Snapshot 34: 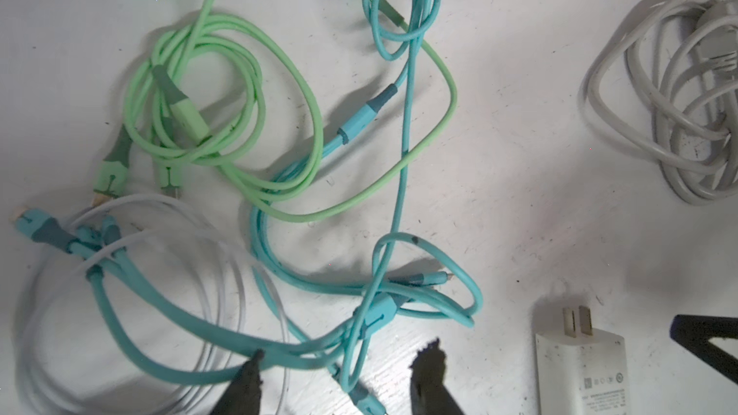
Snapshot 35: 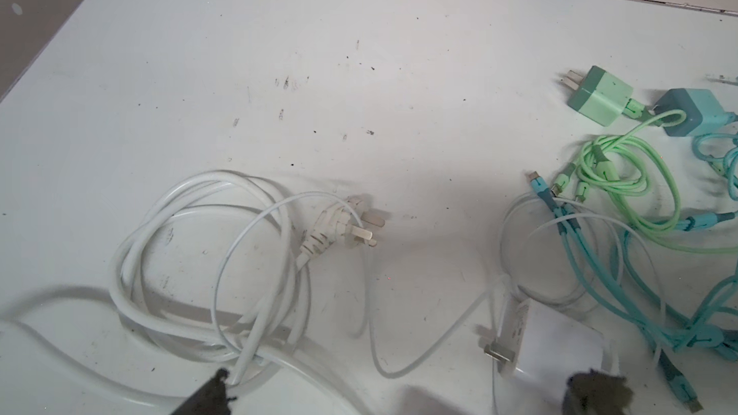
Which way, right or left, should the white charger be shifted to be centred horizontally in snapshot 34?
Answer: left
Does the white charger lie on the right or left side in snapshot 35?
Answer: right
